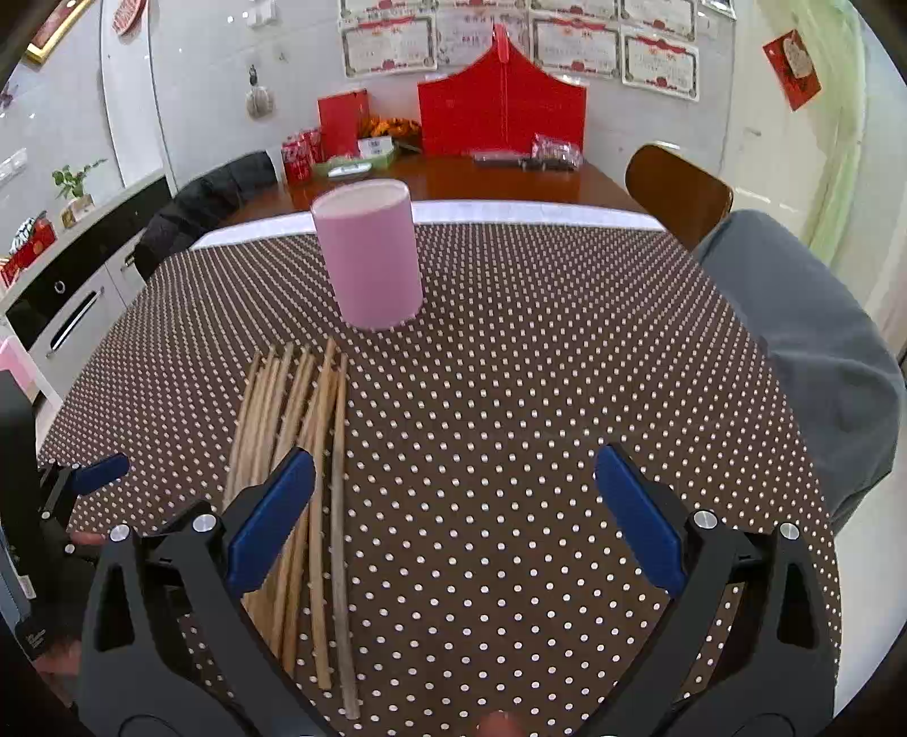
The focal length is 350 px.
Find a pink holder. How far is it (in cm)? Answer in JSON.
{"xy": [363, 221], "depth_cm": 23.3}
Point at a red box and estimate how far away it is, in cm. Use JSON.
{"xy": [344, 111], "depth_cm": 74.1}
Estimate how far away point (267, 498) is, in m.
0.080
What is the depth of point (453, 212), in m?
0.475
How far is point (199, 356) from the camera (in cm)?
28.6
